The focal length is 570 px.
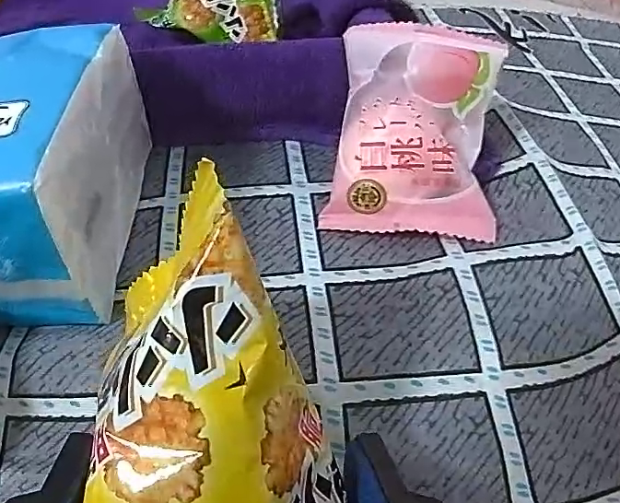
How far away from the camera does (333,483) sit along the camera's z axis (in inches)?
3.84

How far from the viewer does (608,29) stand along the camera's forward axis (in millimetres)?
287

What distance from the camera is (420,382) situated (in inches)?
5.29

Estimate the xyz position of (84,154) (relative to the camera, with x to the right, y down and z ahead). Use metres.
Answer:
(-0.055, -0.025, 0.132)

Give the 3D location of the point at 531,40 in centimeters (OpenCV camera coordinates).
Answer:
(12.0, -11.2, 27.2)

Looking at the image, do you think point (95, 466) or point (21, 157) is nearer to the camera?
point (95, 466)

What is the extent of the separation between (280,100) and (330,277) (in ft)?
0.22

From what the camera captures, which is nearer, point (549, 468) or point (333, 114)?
point (549, 468)

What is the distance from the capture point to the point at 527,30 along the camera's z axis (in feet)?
0.91

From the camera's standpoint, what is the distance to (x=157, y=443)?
7.9cm

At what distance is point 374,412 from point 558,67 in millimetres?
212

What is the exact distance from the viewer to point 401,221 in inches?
6.61

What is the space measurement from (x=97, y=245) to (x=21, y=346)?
0.117ft

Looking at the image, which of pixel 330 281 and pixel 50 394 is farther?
pixel 330 281

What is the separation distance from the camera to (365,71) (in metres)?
0.18

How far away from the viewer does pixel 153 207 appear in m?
0.18

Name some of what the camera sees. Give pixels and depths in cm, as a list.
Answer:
- purple cloth tray (240, 80): 18.7 cm
- pink peach packet (417, 137): 16.6 cm
- yellow triangular snack bag (204, 459): 7.8 cm
